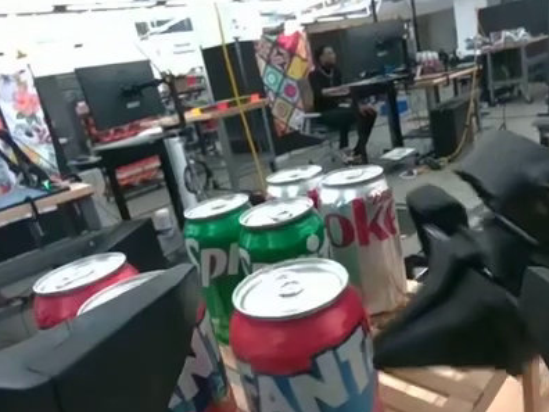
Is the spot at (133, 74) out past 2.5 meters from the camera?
Yep.
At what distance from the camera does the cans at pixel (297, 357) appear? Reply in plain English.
Roughly 0.17 meters from the viewpoint.
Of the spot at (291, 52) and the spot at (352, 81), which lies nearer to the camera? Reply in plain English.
the spot at (352, 81)
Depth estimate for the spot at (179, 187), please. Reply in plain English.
It's 3.60 meters away.
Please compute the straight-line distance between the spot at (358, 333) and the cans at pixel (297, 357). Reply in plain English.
It's about 0.03 meters.
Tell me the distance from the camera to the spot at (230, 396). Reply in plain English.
It's about 0.25 meters away.
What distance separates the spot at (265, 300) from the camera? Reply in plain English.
Close to 0.18 meters.
